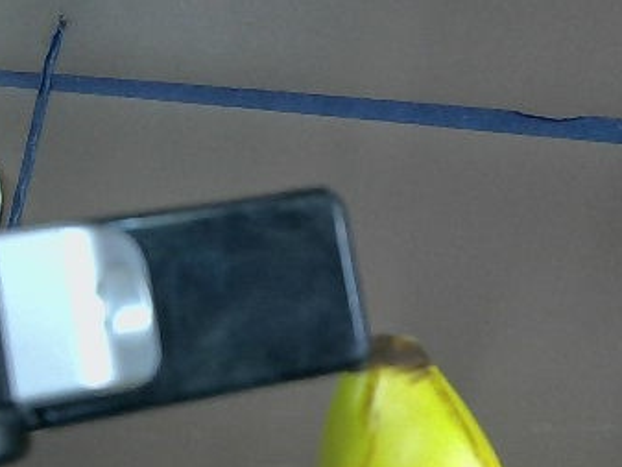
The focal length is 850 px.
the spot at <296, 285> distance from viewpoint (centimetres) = 9.5
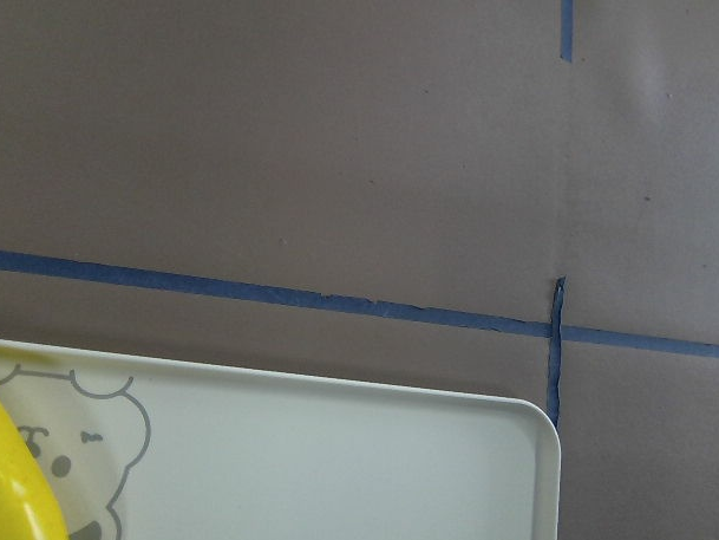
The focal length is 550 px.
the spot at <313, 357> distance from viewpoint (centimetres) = 33.0
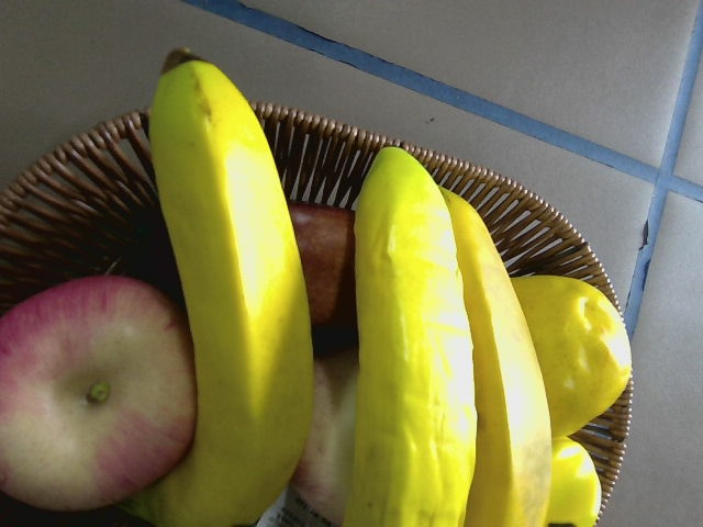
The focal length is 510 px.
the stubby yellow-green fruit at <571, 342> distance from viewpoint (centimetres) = 20.5
